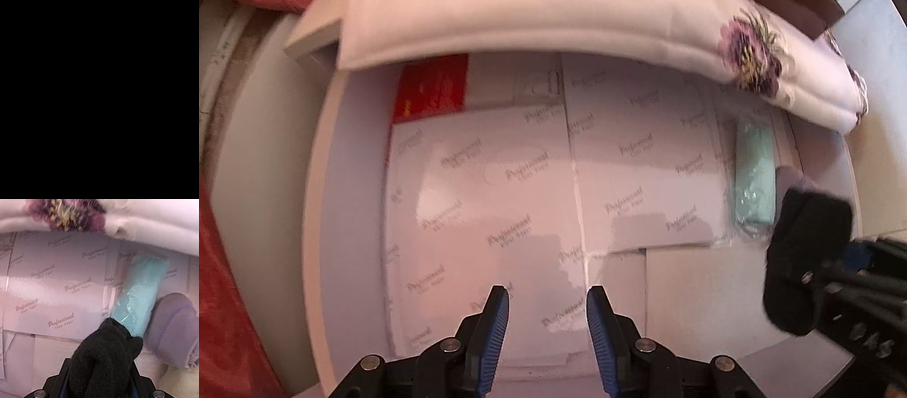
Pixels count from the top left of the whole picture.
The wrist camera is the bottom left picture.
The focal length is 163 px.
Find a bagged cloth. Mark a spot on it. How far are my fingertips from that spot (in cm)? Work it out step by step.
Where the fingertips would meet: at (100, 361), depth ≈ 12.9 cm
Bagged cloth: at (139, 296), depth ≈ 23.7 cm
Forward = object depth - fingertip depth = 23.7 - 12.9 = 10.8 cm
Right of the fingertips ≈ 6.0 cm
Down from the fingertips ≈ -6.7 cm
Distance = √(forward² + right² + down²) = √(10.8² + 6.0² + (-6.7)²) = 14.1 cm
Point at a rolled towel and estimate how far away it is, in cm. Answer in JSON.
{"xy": [179, 328], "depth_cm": 19.6}
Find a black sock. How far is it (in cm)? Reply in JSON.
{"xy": [102, 381], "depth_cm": 8.1}
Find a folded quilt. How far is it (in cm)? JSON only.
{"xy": [153, 213], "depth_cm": 8.6}
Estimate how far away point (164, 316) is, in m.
0.23
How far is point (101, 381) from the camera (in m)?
0.08
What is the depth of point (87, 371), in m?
0.09
